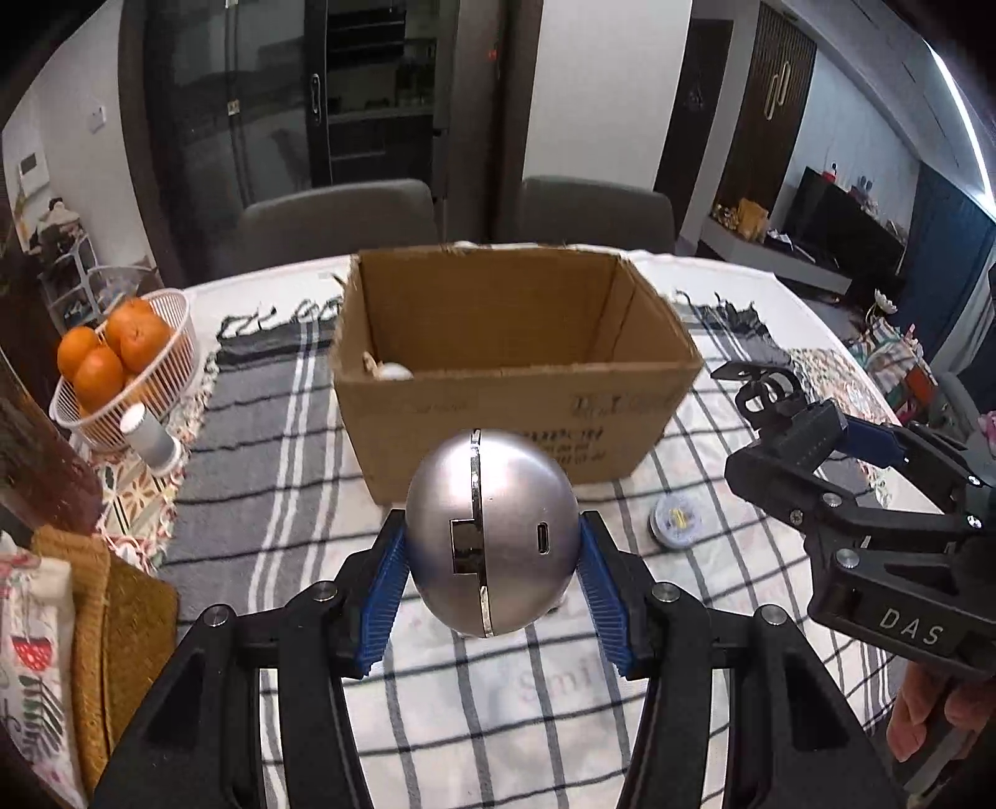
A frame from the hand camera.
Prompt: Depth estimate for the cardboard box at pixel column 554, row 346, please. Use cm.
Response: 38.9

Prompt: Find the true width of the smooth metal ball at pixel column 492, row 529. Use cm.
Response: 4.9

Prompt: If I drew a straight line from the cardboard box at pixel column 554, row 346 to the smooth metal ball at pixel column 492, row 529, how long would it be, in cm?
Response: 31.9

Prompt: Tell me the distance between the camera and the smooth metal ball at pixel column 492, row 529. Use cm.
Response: 9.5

